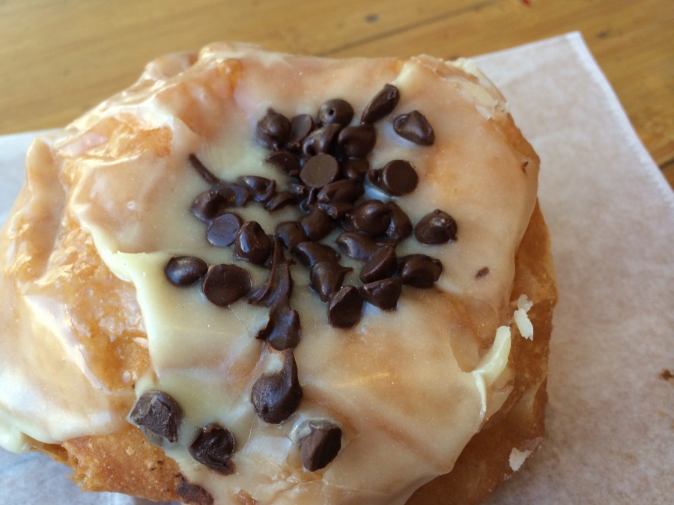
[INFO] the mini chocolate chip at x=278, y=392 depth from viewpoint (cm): 17.2
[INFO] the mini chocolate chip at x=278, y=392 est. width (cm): 0.8
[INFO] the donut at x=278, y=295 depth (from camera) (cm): 17.8
